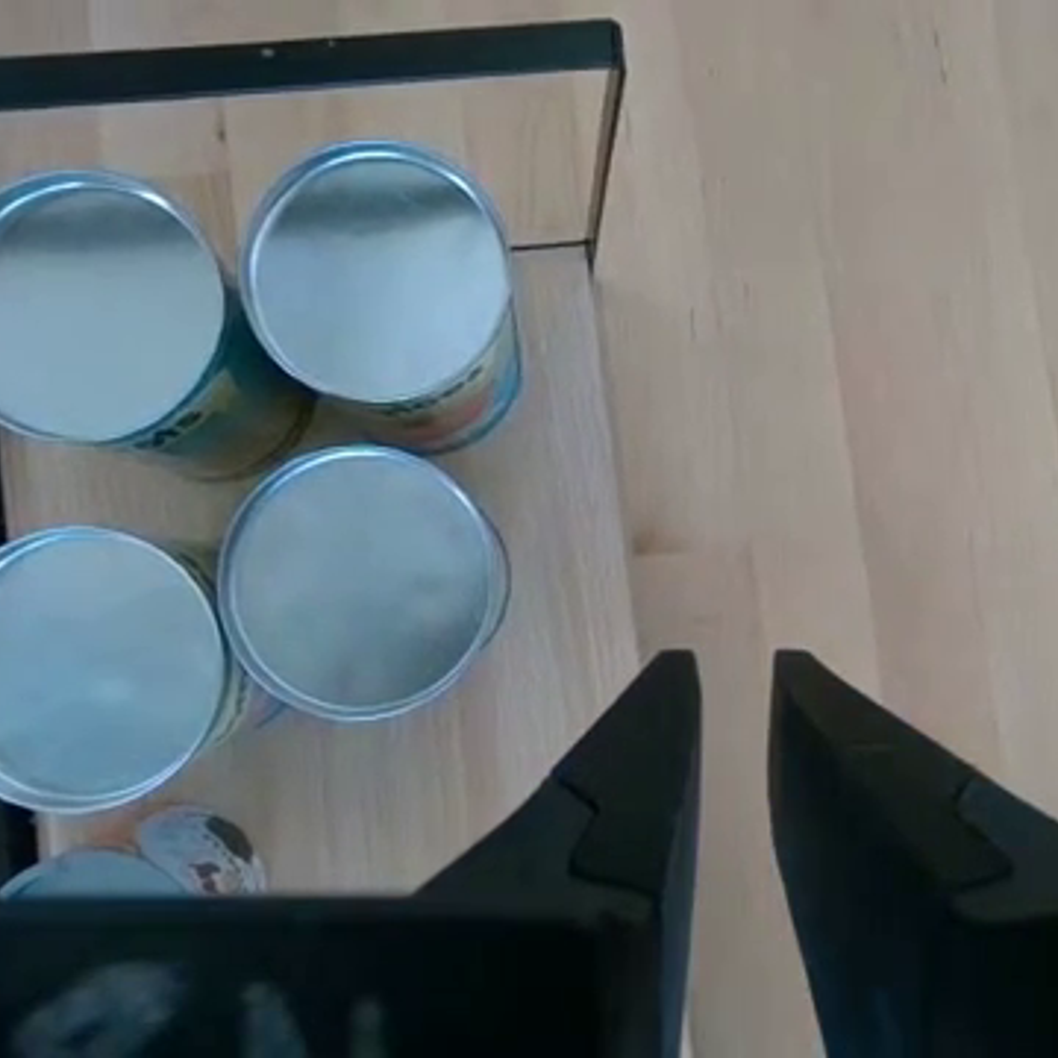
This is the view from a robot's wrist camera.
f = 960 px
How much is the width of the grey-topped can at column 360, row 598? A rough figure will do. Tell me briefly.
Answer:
To grasp the grey-topped can at column 360, row 598, the gripper must open about 3 inches.
